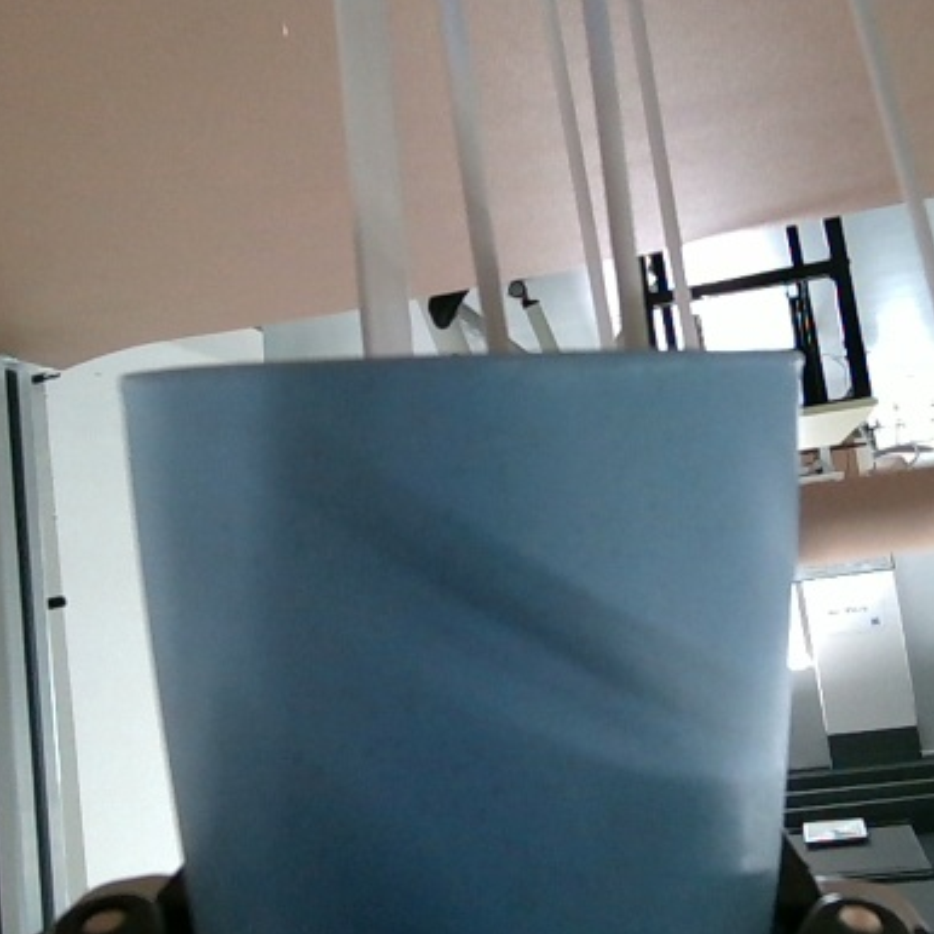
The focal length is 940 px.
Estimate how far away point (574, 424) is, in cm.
10.0
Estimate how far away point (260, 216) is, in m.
0.414
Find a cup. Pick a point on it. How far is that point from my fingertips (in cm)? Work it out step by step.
Where the fingertips would meet: at (514, 805), depth: about 16.4 cm
Cup: at (470, 683), depth: about 10.4 cm
Ahead = object depth - fingertip depth = 10.4 - 16.4 = -6.0 cm
Right of the fingertips: about -0.1 cm
Down from the fingertips: about -3.6 cm
Distance = sqrt(ahead^2 + right^2 + down^2) = sqrt((-6.0)^2 + (-0.1)^2 + (-3.6)^2) = 7.0 cm
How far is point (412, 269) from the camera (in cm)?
50.6
